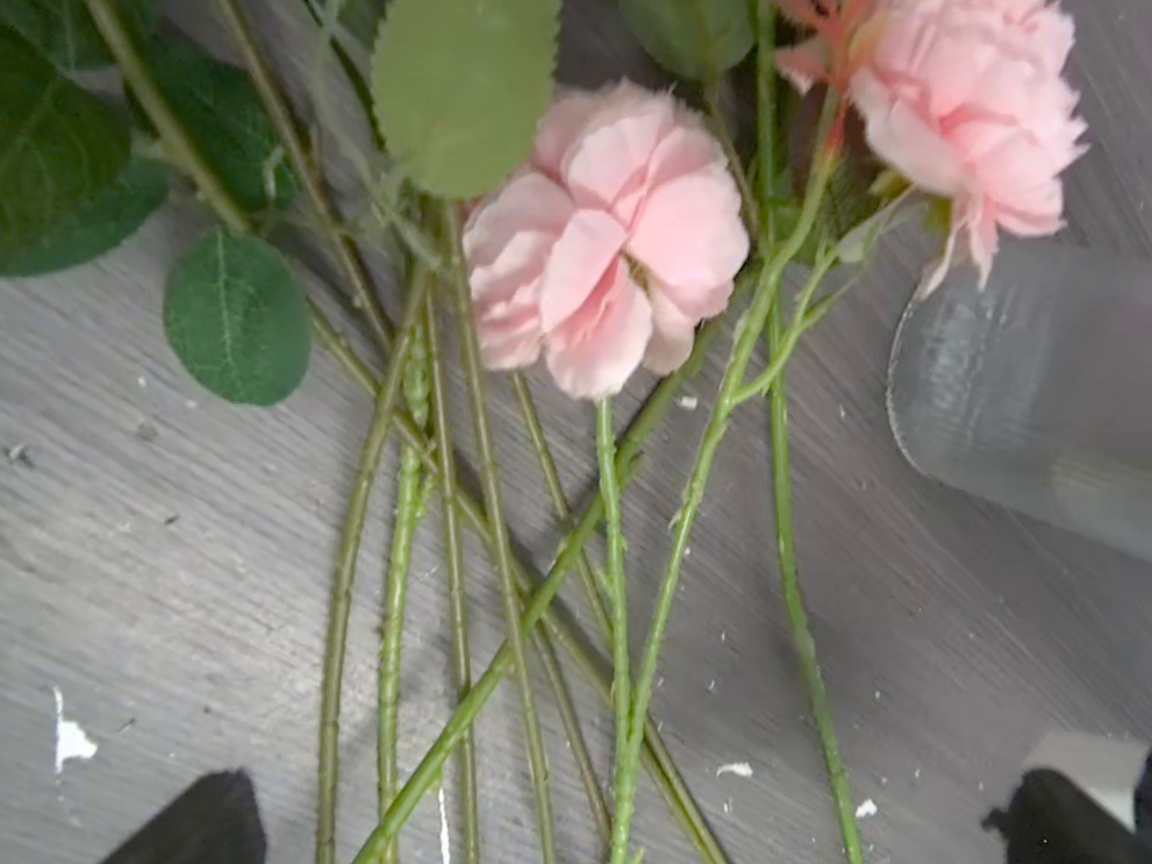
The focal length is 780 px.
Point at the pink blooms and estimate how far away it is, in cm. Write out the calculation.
Pixel: (608, 241)
Endpoints: (521, 368), (700, 120)
Span in the image = sqrt((700 - 521)^2 + (368 - 120)^2) = 306 px
True span ≈ 6.7 cm
Distance = focal length * true span / span in the image = 780 * 6.7 / 306 = 17.1 cm
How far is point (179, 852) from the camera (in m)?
0.081
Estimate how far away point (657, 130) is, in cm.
17.1
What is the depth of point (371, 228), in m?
0.187
